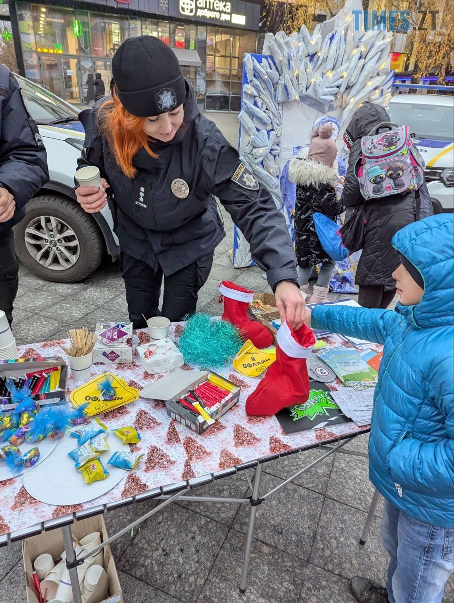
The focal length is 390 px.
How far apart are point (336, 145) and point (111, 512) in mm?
3598

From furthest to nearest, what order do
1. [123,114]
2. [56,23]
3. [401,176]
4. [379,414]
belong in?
[56,23] → [401,176] → [123,114] → [379,414]

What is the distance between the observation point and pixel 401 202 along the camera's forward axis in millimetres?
2537

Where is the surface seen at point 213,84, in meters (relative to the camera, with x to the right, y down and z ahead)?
(-0.65, -10.20, 18.45)

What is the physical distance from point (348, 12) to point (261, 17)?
55.9 ft

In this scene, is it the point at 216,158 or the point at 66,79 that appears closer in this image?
the point at 216,158

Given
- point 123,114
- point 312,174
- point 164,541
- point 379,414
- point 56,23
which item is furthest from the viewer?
point 56,23

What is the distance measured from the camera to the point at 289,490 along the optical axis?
2.17m

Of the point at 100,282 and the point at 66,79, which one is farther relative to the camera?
the point at 66,79

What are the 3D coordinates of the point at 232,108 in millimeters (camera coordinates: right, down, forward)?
(296, -9719, 19766)

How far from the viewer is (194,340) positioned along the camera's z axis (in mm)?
1803

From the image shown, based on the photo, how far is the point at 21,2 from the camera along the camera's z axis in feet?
46.1

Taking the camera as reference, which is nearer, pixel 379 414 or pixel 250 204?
pixel 379 414

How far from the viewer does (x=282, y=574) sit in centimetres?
177

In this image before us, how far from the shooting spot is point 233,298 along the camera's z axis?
1.90m

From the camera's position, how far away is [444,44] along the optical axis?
43.4ft

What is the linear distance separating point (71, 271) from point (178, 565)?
3020 millimetres

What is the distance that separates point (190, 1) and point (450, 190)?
50.7ft

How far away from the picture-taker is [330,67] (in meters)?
3.62

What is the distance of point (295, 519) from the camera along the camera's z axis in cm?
202

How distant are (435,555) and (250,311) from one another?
4.16ft

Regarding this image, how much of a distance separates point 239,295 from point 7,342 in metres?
1.03

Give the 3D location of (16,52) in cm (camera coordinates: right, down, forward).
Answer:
(-789, -936, 1475)
